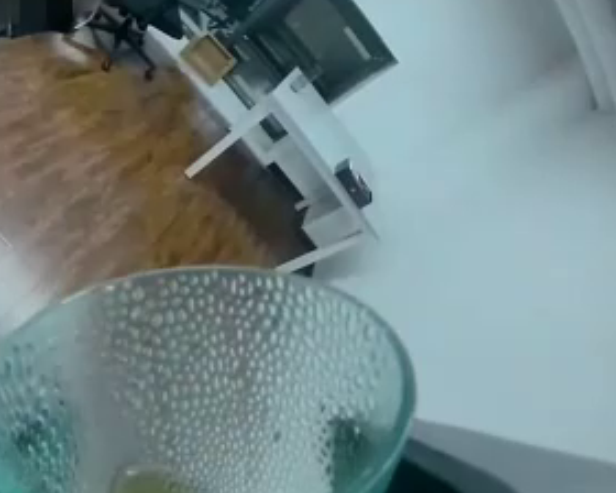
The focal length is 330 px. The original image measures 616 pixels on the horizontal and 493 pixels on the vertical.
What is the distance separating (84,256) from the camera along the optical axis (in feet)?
3.423

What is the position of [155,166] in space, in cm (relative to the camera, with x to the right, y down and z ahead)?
(-76.9, -42.4, 155.5)

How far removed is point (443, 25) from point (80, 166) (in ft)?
7.603

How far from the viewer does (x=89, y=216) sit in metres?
1.117

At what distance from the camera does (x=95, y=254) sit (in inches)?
42.81

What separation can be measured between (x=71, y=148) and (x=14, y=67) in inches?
20.65

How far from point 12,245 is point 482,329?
1.758 metres

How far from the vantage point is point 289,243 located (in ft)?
7.813

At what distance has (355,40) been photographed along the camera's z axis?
2.291 meters

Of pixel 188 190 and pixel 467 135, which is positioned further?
pixel 467 135

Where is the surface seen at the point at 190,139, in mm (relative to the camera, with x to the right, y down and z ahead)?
(-697, -668, 1897)

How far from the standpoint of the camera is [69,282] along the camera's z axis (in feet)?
3.136

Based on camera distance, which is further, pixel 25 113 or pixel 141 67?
pixel 141 67

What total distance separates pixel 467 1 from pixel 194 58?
1914 millimetres

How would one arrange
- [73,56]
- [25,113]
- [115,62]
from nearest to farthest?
[25,113]
[73,56]
[115,62]

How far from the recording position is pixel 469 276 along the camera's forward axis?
1.551 meters

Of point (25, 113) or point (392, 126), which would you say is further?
point (392, 126)

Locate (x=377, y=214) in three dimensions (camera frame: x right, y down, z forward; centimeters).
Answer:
(47.6, -21.5, 235.1)

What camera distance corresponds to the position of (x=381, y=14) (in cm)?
200.6

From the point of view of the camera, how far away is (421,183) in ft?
7.602

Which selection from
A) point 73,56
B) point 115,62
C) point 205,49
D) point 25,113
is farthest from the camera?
point 205,49

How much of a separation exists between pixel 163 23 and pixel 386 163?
5.866 feet

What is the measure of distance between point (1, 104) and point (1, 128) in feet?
0.460
